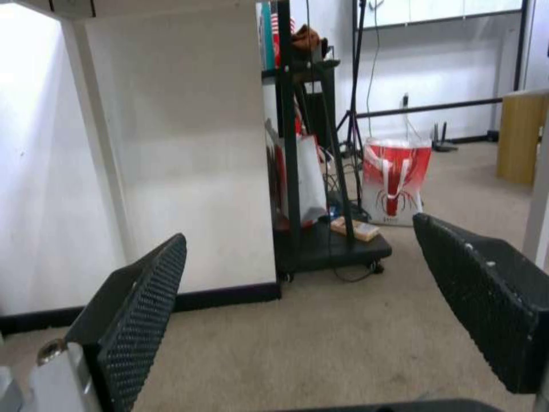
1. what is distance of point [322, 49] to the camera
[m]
about 0.995 m
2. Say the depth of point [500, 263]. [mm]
about 78 mm
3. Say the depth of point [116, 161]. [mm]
about 832 mm
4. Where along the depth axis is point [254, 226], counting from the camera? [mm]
about 904 mm
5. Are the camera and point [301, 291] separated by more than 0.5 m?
yes
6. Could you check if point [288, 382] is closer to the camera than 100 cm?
yes
